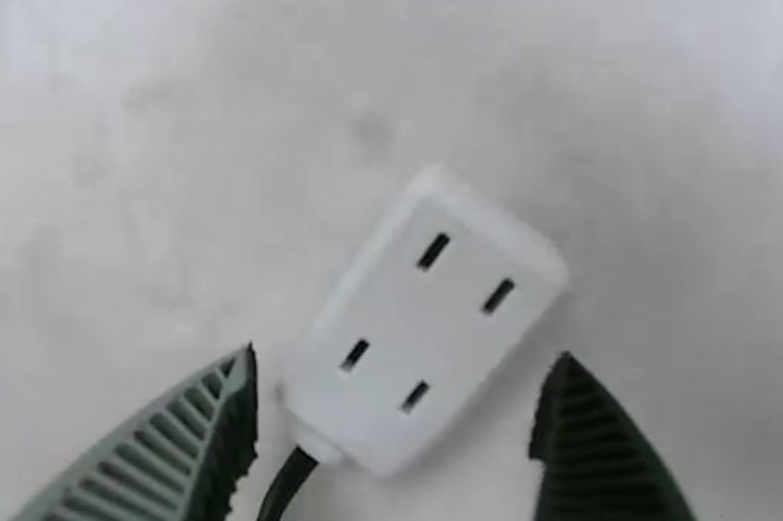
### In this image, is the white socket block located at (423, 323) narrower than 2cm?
no

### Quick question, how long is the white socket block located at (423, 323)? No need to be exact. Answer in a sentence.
The longest side of the white socket block located at (423, 323) is approximately 6cm.

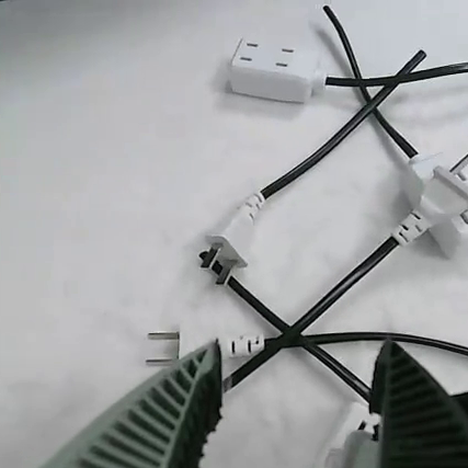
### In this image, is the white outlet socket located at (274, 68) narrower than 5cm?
yes

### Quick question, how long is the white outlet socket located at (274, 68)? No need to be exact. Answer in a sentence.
The longest side of the white outlet socket located at (274, 68) is approximately 6cm.

